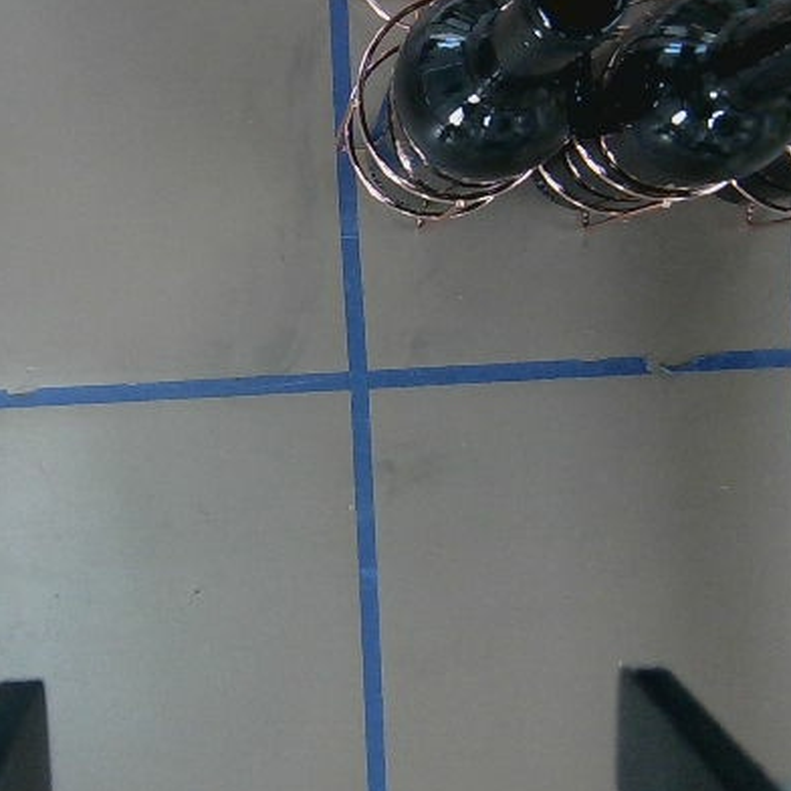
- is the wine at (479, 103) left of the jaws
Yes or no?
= no
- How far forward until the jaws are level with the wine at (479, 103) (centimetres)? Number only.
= 17.2
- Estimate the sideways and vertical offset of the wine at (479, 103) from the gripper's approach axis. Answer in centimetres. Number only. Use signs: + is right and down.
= [6.4, -12.7]
